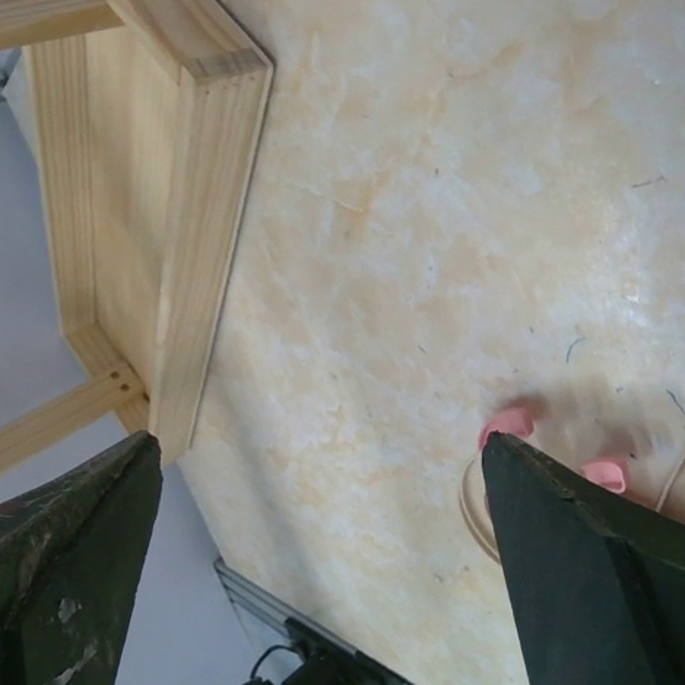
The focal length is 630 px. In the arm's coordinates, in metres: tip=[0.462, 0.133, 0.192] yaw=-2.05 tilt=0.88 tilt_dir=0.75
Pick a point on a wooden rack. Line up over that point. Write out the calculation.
Wooden rack: pixel (148, 145)
Where the gripper would land: (662, 243)
Offset right in the image ~ -0.407 m
Offset up in the image ~ -0.052 m (measured parallel to the ground, though from here the point appears above the landing spot)
Image right, in the arm's axes = (cos(yaw), sin(yaw)) = (cos(-2.05), sin(-2.05)) = (-0.461, -0.887)
Image up, in the arm's axes = (-sin(yaw), cos(yaw)) = (0.887, -0.461)
Move = offset right * image right + offset up * image up = -0.407 * (-0.461, -0.887) + (-0.052) * (0.887, -0.461) = (0.142, 0.385) m
Goal = tip + move = (0.462, 0.133) + (0.142, 0.385) = (0.604, 0.518) m
Distance to move = sqrt(0.142**2 + 0.385**2) = 0.410 m
Lined up already (within 0.02 m)? 0.410 >= 0.02, so no
